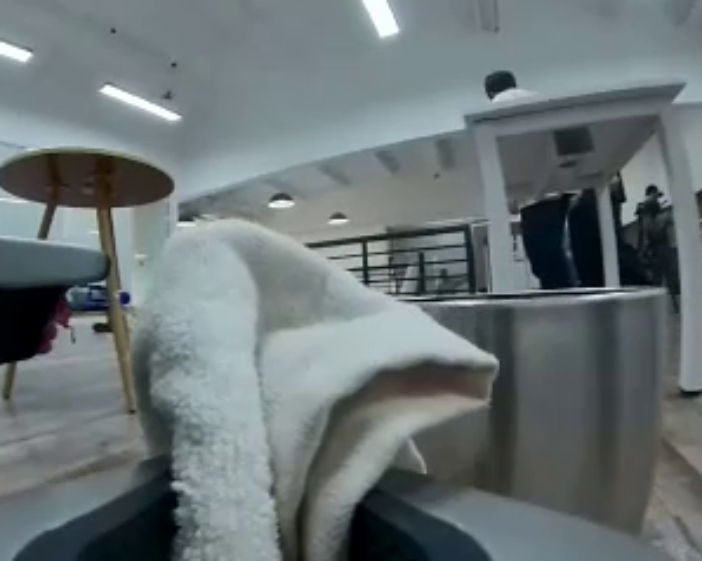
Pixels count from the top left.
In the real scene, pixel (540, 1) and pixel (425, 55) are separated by 1.57 meters, point to point.
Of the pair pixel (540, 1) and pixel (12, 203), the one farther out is pixel (540, 1).
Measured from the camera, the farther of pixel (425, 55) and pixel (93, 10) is pixel (425, 55).
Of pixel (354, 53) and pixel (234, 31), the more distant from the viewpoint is pixel (354, 53).
